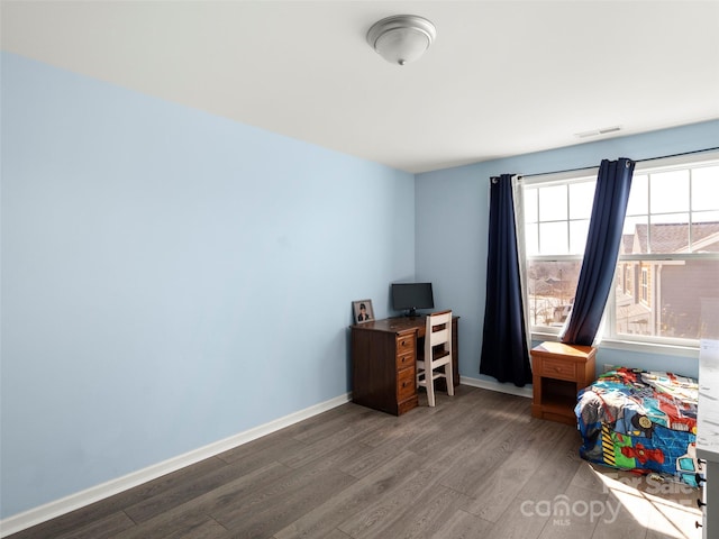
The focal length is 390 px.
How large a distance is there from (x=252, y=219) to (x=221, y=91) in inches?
37.8

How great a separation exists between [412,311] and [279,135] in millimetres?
2419

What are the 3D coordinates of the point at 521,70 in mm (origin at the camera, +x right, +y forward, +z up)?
(929, 2213, 1141)

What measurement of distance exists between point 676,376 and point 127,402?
4.00 metres

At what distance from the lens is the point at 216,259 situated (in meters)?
2.86

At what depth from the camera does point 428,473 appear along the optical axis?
256 centimetres

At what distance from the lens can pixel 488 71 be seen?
2221 mm

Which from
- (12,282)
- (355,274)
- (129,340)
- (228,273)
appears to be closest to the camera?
(12,282)

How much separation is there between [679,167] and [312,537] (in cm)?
384

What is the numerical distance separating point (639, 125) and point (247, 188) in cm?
318

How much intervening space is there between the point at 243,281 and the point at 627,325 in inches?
133

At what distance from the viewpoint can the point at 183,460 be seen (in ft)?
8.75

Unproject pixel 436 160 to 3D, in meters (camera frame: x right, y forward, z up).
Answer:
(0.82, 4.14, 1.17)

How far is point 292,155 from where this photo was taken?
3402 millimetres

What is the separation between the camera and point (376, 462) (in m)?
2.71

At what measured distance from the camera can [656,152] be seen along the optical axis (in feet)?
10.6

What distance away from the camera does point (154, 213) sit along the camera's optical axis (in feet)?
8.32

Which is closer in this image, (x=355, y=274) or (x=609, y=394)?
(x=609, y=394)

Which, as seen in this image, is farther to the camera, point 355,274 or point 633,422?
point 355,274

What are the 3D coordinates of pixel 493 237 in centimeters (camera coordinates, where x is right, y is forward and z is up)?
(141, 406, 34)

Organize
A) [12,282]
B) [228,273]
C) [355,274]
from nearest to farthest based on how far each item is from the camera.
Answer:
[12,282] → [228,273] → [355,274]

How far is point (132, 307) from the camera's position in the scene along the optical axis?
7.95 ft

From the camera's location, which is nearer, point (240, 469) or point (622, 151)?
point (240, 469)
